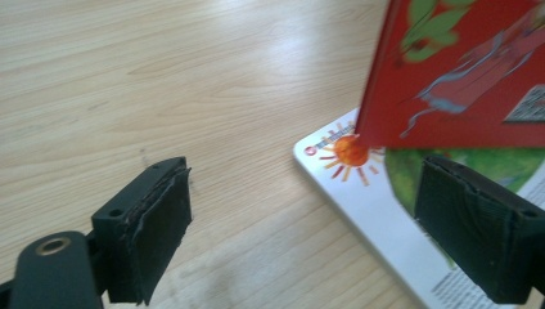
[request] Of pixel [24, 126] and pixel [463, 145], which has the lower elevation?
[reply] Pixel [24, 126] is lower.
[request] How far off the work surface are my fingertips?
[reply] I'd estimate 0.052 m.
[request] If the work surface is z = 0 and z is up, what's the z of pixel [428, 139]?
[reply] Its height is 0.024 m.
